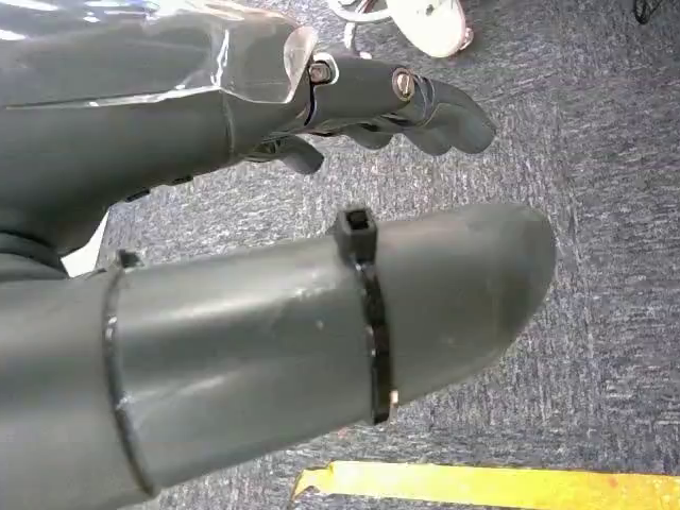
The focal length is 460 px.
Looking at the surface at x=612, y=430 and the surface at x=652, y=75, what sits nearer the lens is the surface at x=612, y=430.
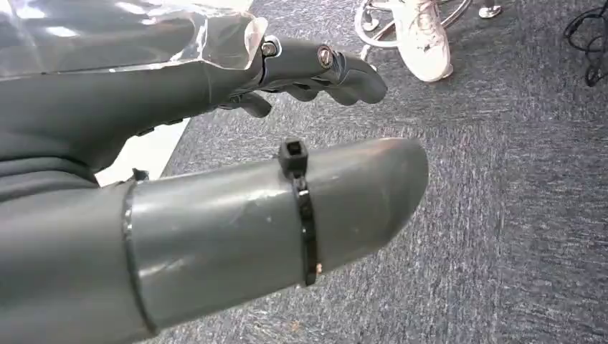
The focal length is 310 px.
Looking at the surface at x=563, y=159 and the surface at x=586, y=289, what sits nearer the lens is the surface at x=586, y=289.
